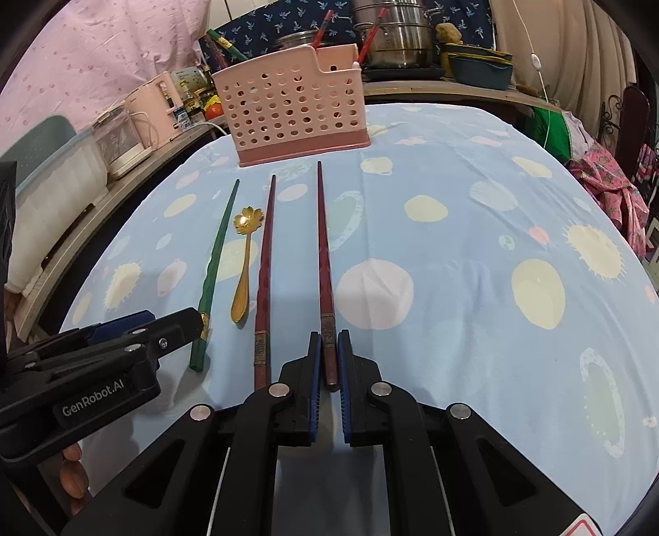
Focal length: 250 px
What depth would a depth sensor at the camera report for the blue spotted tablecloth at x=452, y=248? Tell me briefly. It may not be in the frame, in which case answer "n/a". Roughly 15.3 centimetres from the viewpoint.
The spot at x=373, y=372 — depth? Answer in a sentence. The camera is 8.6 centimetres from the spot at x=373, y=372.
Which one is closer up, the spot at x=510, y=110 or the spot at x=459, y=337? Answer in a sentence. That would be the spot at x=459, y=337.
